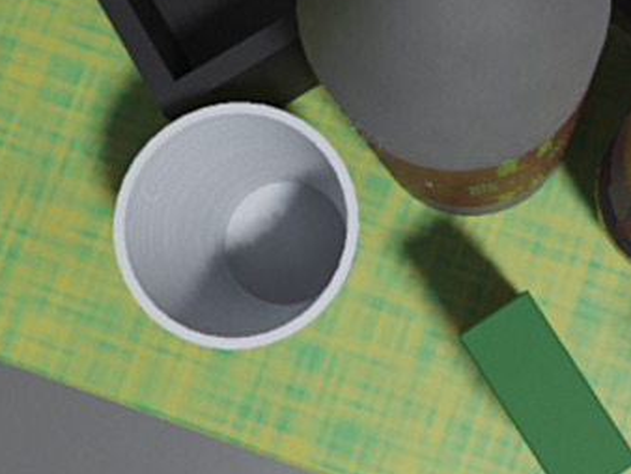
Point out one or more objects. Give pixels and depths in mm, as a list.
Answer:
- cup [236, 226]: 497 mm

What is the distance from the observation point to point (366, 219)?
1.620 ft

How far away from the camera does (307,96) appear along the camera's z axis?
0.500 meters

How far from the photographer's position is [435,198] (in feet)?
1.421

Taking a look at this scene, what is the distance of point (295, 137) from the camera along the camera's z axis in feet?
1.360

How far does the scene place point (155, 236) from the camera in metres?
0.431

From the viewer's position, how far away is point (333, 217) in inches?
19.35
